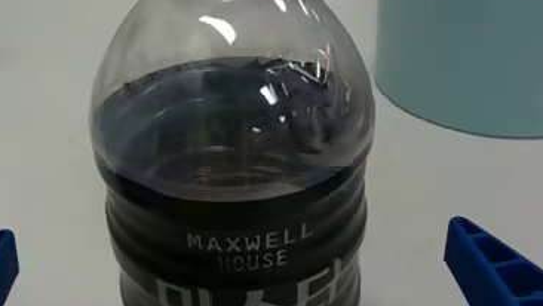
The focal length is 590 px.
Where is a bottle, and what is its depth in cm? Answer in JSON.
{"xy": [233, 138], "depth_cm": 11.5}
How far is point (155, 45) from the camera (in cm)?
12.3
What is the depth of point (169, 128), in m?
0.118
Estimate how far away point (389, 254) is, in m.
0.261
